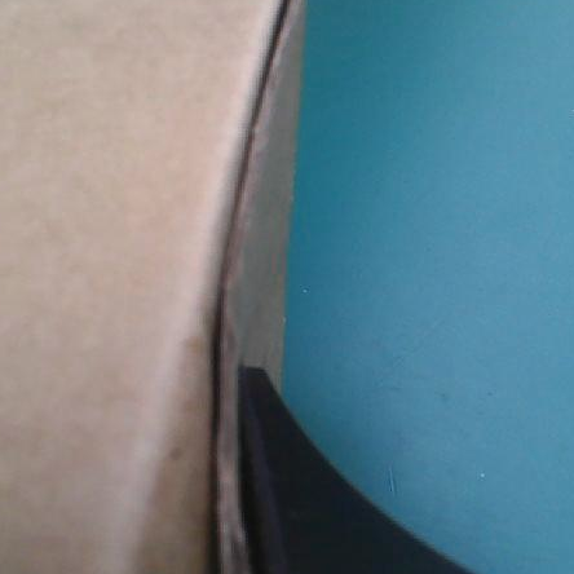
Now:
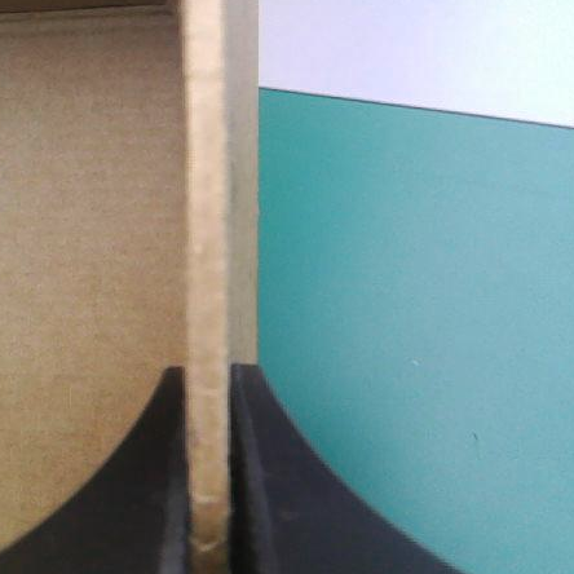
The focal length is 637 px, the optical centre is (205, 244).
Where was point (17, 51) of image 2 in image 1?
out of view
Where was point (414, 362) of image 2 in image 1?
out of view
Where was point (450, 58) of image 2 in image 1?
out of view
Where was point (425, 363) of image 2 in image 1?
out of view
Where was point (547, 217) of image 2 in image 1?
out of view
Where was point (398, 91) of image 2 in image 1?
out of view
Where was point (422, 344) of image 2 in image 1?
out of view
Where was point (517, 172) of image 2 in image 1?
out of view
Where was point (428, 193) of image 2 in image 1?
out of view
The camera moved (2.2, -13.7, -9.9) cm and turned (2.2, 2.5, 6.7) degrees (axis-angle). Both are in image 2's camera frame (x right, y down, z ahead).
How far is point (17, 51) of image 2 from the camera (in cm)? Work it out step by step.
In image 1: out of view, so can't triangulate
Depth by eye ≈ 17.7 cm
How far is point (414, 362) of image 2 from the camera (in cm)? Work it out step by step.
In image 1: out of view, so can't triangulate
Depth by eye ≈ 39.0 cm
